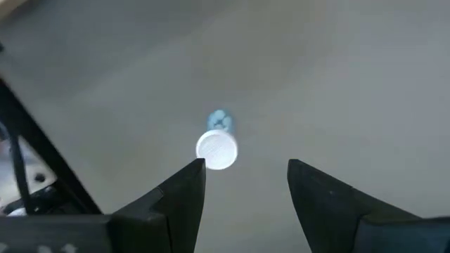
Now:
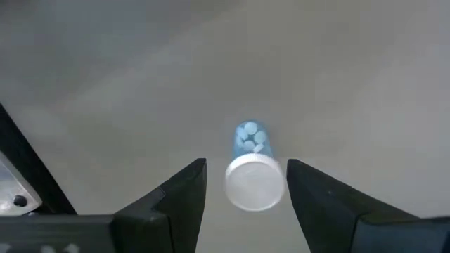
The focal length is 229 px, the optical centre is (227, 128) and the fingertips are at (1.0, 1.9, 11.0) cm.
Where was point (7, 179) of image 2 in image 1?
[29, 159]
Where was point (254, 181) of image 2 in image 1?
[216, 148]
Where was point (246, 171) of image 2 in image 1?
[211, 140]
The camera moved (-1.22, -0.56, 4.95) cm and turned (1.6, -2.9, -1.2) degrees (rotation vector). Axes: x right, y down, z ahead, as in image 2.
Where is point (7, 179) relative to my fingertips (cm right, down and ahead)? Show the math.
Same point in image 1: (29, 159)
Lens distortion: small
With the camera's turn undone = (29, 159) rotated by (-1.6, 2.9, 1.2) degrees = (47, 160)
Parallax in x = 47 − 7 = 40 px
Pixels from centre = 47 − 227 = -180 px
Depth = (focal length × move right − pixels from centre × move ahead) ÷ parallax = (229 × (-1.22) − (-180) × 4.95) ÷ 40 = (-279.38 − (-891)) ÷ 40 = 611.62 ÷ 40 = 15.3 cm
Right of the camera ≈ -14.9 cm
Down from the camera ≈ 3.5 cm
Offset = (right, down, depth) − fingertips = (-14.9, 3.5, 15.3) − (1.0, 1.9, 11.0) = (-15.9, 1.6, 4.3) cm
Would closing now pinch that exact spot? no
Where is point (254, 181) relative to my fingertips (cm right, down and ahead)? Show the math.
Same point in image 1: (216, 148)
Lens distortion: small
With the camera's turn undone = (216, 148) rotated by (-1.6, 2.9, 1.2) degrees = (227, 154)
Parallax in x = 227 − 254 = -27 px
Pixels from centre = 227 − 227 = 0 px
Depth = (focal length × move right − pixels from centre × move ahead) ÷ parallax = (229 × (-1.22) − 0 × 4.95) ÷ (-27) = (-279.38 − 0) ÷ (-27) = -279.38 ÷ (-27) = 10.3 cm
Right of the camera = (x − centre x) × depth ÷ focal length = (254 − 227) × 10.3 ÷ 229 = 1.2 cm
Down from the camera = (y − centre y) × depth ÷ focal length = (181 − 128) × 10.3 ÷ 229 = 2.4 cm
Offset = (right, down, depth) − fingertips = (1.2, 2.4, 10.3) − (1.0, 1.9, 11.0) = (0.2, 0.5, -0.7) cm
Would closing now pinch that exact spot? yes
